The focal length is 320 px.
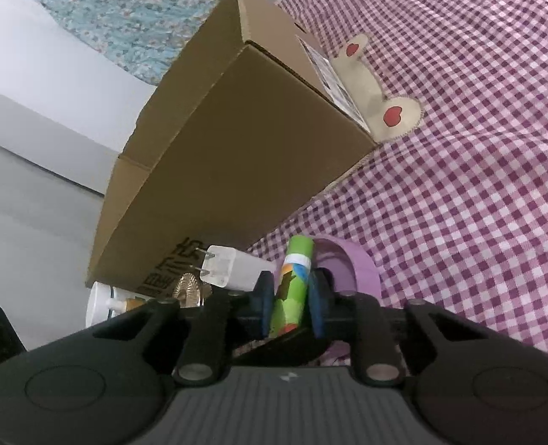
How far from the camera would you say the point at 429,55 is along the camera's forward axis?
0.188 m

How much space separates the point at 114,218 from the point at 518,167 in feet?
1.334

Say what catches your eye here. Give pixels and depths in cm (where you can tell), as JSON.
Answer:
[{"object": "green tube", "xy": [291, 287]}, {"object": "cardboard box", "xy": [238, 166], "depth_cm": 19.5}]

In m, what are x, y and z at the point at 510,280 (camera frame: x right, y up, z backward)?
(0.107, -0.027, -0.114)

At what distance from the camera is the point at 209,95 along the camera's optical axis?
6.01 inches

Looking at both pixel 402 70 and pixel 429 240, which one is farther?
pixel 402 70

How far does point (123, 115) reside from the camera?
1.186 metres

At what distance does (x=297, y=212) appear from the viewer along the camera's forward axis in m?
0.241

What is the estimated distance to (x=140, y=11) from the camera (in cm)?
111.7

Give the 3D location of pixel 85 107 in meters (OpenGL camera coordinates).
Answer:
(-0.765, 0.454, -1.060)

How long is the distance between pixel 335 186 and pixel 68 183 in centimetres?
141.1

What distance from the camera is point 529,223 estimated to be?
0.369ft

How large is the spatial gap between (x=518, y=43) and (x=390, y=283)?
0.175m

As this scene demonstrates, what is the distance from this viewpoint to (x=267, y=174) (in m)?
0.204

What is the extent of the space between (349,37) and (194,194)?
21.8 cm

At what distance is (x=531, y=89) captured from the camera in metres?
0.122

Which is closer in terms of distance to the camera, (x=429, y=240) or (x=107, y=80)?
(x=429, y=240)

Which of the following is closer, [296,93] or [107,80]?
[296,93]
